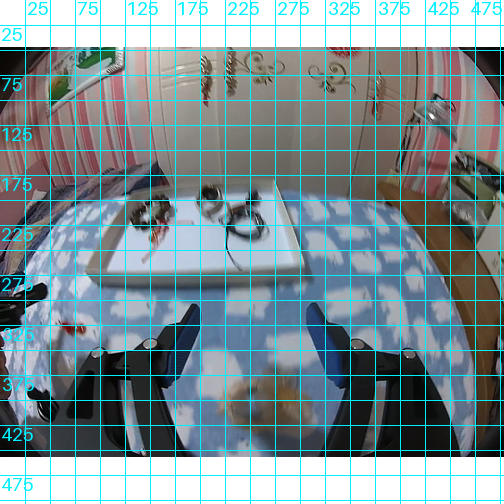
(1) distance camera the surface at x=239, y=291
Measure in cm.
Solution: about 25.0cm
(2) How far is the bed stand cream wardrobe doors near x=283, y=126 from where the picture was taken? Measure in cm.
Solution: about 85.4cm
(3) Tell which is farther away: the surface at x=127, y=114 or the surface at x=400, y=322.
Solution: the surface at x=127, y=114
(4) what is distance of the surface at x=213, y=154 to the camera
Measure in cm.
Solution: about 97.4cm
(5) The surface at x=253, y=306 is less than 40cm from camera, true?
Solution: yes
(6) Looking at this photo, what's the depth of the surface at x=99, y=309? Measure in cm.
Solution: about 21.2cm
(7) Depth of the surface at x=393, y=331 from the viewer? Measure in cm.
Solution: about 19.7cm
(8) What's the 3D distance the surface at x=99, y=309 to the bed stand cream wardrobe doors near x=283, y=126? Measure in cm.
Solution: about 106.7cm
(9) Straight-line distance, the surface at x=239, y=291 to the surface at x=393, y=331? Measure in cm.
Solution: about 22.2cm
